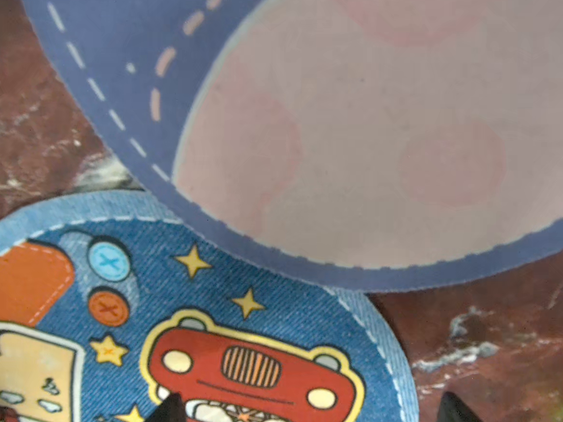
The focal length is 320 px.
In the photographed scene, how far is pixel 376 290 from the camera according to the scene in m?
0.096

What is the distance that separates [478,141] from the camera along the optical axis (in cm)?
7.8

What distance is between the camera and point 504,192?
0.082m

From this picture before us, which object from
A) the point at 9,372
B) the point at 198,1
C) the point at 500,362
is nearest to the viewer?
the point at 198,1

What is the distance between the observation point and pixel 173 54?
8.2 cm

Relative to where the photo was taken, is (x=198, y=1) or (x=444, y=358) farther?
(x=444, y=358)

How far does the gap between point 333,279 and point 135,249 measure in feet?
0.199

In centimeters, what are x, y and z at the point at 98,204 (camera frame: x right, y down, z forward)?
(-5.2, -0.1, 9.9)

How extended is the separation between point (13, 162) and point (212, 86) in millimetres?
64

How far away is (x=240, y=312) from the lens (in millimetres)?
107

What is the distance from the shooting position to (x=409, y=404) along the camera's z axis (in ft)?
0.370

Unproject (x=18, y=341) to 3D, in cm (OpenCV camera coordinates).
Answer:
(-9.3, 4.4, 12.3)

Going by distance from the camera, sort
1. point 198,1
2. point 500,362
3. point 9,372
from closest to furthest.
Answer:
point 198,1 → point 500,362 → point 9,372

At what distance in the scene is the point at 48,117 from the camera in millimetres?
95

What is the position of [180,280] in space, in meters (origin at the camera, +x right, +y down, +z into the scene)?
(-0.031, 0.021, 0.105)

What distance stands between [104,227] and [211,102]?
0.161 ft

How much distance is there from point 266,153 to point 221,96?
17 mm

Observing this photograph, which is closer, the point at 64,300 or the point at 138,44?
the point at 138,44

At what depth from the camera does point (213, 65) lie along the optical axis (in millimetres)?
82

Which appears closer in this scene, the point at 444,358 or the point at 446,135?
the point at 446,135

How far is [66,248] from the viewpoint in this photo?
106 mm

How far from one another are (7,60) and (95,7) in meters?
0.029

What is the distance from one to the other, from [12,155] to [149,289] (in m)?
0.052
